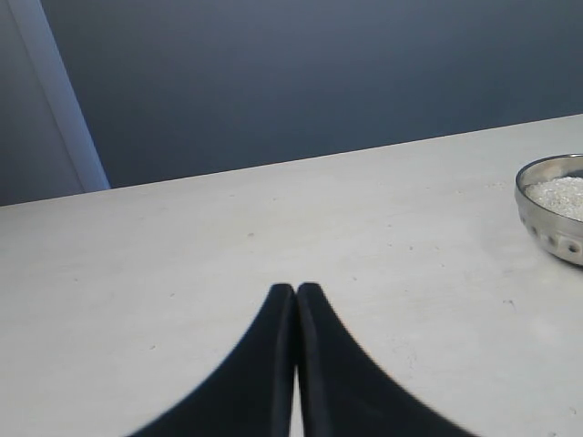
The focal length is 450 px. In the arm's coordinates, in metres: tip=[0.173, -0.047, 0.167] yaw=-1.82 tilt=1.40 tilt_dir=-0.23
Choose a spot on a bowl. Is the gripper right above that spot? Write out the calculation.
Bowl: pixel (547, 228)
Going straight down, the gripper lands: below the image
Error right in the image ≈ 0.210 m
Error up in the image ≈ 0.245 m
Image right, in the arm's axes = (cos(yaw), sin(yaw)) = (cos(-1.82), sin(-1.82)) = (-0.247, -0.969)
Image up, in the arm's axes = (-sin(yaw), cos(yaw)) = (0.969, -0.247)
Move = error right × image right + error up × image up = 0.210 × (-0.247, -0.969) + 0.245 × (0.969, -0.247) = (0.186, -0.264) m
New position = tip + move = (0.173, -0.047) + (0.186, -0.264) = (0.359, -0.311) m
Length of the move = √(0.186² + (-0.264)²) = 0.323 m
Lined up (within 0.02 m)? 0.323 ≥ 0.02, so no
